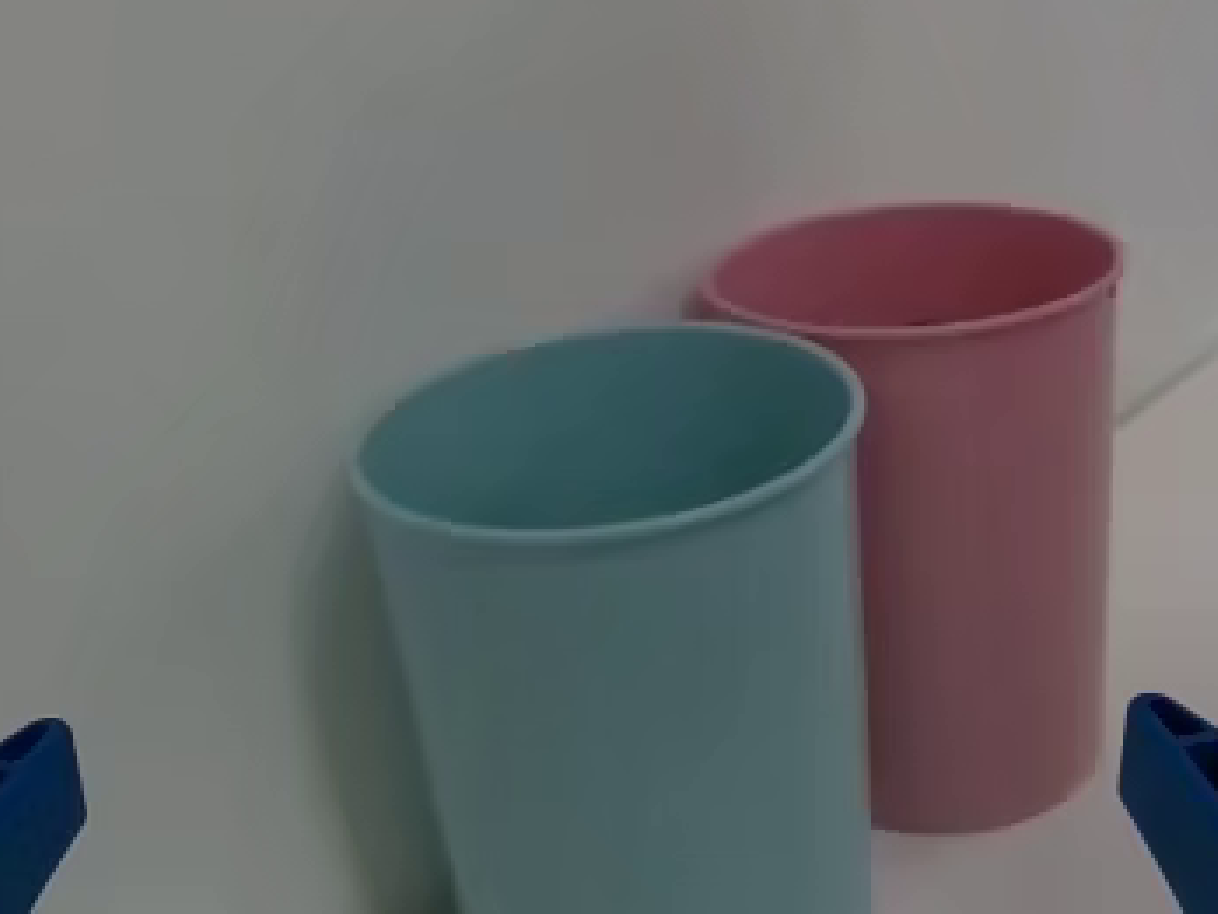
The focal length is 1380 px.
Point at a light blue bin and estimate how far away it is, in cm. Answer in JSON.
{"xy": [638, 705], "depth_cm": 39.6}
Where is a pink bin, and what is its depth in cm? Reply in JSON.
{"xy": [950, 513], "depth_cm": 50.5}
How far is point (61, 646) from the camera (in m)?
0.433
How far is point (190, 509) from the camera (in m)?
0.454
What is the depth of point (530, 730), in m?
0.404
